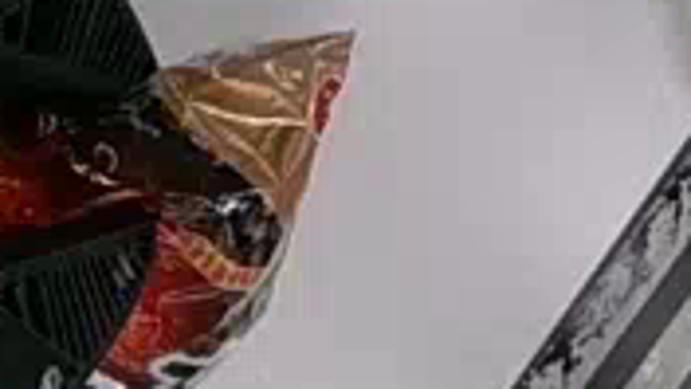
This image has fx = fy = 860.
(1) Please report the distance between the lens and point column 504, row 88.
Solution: The depth is 409 mm.
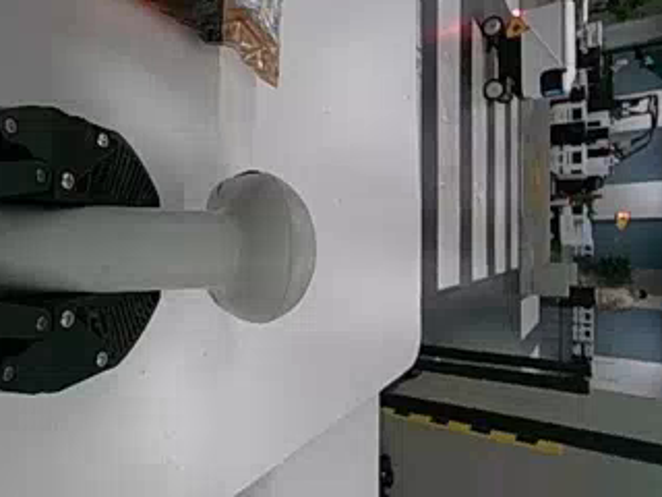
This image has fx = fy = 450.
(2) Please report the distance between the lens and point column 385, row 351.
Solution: The depth is 495 mm.
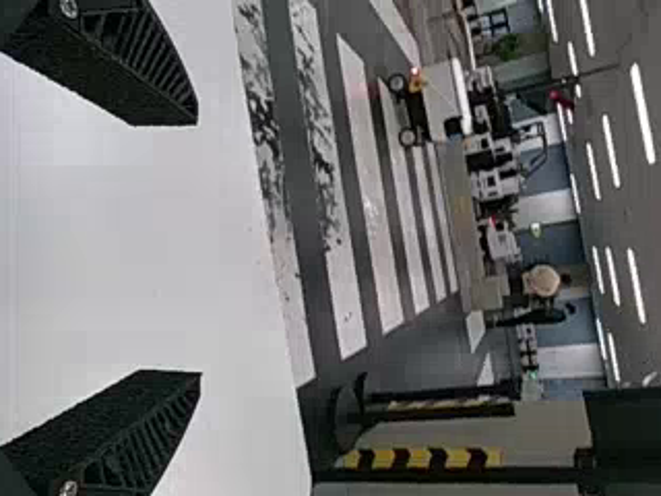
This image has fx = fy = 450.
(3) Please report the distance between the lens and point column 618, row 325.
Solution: The depth is 9415 mm.
